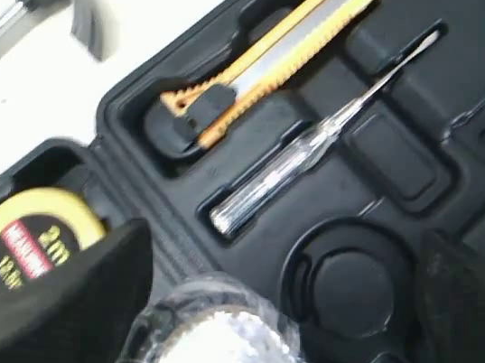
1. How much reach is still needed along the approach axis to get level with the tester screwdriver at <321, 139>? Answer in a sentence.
Along where the gripper points, the separation between its tips and the tester screwdriver at <321, 139> is 9.8 centimeters.
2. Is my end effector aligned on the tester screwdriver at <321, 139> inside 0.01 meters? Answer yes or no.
No.
